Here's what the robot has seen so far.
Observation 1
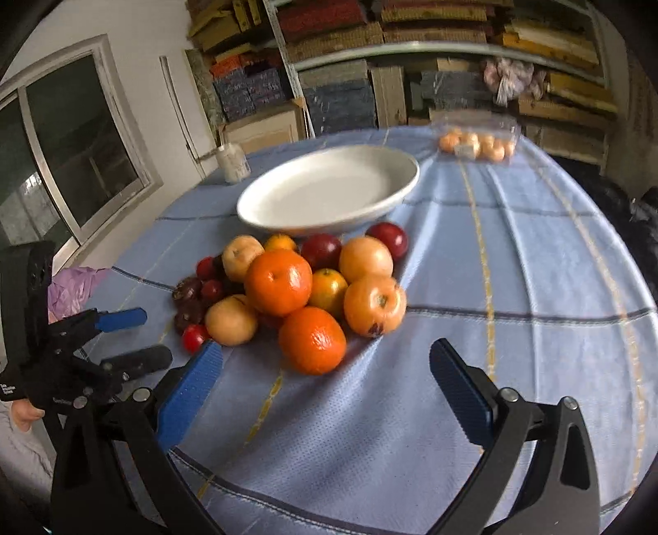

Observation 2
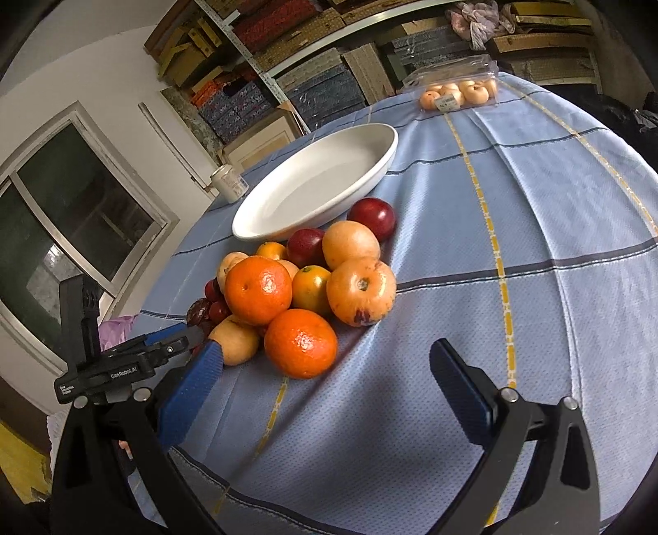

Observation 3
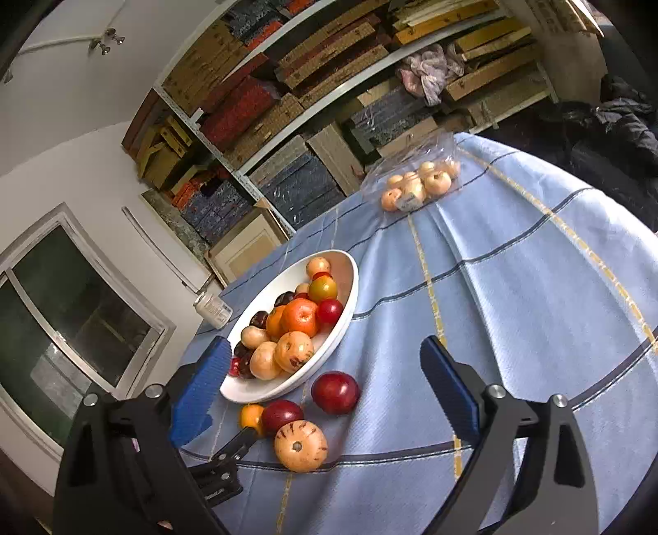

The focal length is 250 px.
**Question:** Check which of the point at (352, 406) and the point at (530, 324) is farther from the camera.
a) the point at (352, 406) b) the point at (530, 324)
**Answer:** a

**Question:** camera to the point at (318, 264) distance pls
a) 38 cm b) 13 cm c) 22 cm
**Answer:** a

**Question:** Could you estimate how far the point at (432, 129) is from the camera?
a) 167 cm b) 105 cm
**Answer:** b

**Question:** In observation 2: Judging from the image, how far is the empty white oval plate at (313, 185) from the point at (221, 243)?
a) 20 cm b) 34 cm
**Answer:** a

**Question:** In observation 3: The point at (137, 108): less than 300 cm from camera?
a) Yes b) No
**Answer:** a

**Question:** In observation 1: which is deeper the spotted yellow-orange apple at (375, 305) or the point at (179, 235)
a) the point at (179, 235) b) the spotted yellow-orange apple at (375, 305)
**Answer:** a

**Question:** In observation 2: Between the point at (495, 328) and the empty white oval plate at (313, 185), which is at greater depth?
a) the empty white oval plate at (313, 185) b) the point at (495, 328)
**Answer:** a

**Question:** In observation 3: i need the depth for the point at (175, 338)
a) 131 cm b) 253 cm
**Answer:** a

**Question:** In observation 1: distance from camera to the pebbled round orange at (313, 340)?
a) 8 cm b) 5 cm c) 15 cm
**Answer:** c

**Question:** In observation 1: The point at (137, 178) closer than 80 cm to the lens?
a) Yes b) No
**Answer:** b

